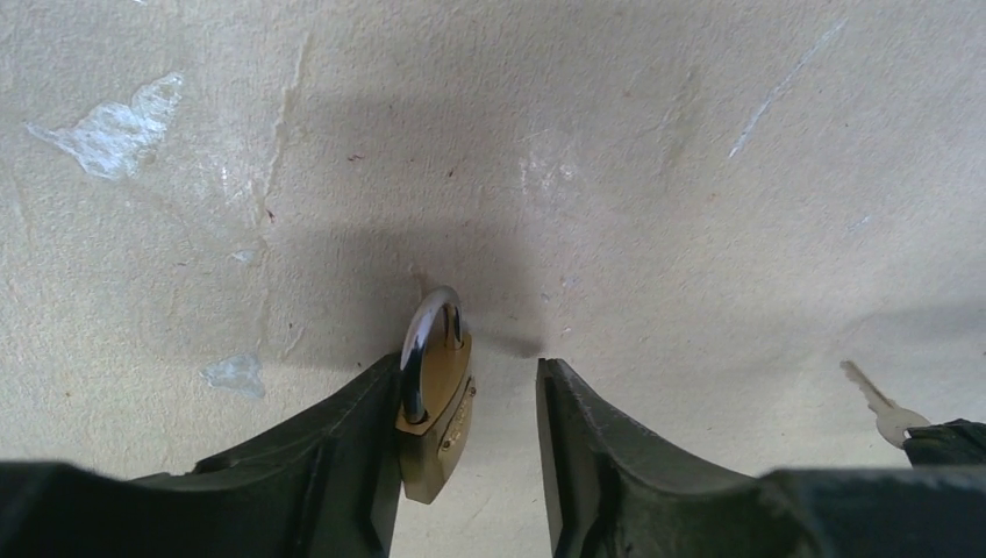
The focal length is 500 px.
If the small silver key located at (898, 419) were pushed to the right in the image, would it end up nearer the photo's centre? no
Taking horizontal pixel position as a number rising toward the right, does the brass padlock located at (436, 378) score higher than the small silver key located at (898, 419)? no
